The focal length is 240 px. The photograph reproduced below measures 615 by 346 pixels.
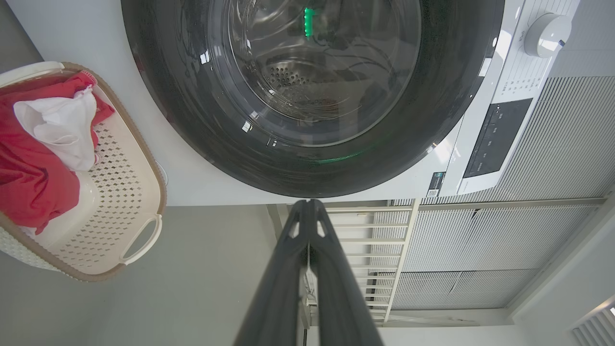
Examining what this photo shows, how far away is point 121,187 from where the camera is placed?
0.475 m

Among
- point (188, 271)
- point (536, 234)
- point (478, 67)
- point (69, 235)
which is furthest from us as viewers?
point (536, 234)

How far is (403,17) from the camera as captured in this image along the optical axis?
0.323 meters

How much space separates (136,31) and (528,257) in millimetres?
2985

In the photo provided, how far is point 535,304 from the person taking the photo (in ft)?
7.357

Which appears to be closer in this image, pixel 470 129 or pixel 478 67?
pixel 478 67

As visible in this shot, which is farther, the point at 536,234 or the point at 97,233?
the point at 536,234

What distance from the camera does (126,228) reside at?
0.438m

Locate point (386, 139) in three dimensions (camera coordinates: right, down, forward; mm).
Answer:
(130, -80, 402)

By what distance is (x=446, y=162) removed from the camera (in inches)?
18.37

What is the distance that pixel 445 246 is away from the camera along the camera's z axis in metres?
2.031

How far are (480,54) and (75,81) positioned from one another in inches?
22.06

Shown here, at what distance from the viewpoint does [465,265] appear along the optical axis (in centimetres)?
217.8

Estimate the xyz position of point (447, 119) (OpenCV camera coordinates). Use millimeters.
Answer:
(207, -102, 351)

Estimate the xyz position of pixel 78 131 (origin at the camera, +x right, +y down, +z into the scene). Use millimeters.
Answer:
(-336, -78, 315)

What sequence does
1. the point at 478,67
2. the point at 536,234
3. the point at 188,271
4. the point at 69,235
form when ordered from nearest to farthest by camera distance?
the point at 478,67 < the point at 69,235 < the point at 188,271 < the point at 536,234

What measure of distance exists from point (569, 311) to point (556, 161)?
1.468 meters

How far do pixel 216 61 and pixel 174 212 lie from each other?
543mm

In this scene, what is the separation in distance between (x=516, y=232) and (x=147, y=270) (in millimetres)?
2525

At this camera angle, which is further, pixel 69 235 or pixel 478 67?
pixel 69 235

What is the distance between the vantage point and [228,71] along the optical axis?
1.287 ft

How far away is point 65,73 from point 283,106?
0.323m

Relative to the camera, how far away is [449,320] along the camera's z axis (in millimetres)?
2586
